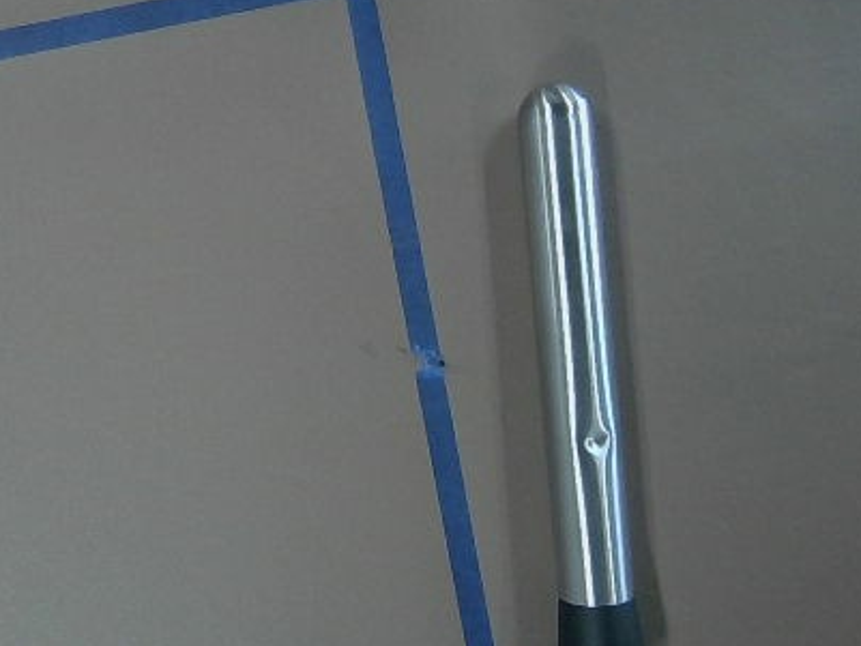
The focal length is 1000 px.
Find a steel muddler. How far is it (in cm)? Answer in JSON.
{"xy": [589, 395], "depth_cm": 33.4}
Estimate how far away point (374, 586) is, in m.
0.36
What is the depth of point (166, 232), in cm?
34.8
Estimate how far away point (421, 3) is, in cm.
34.2
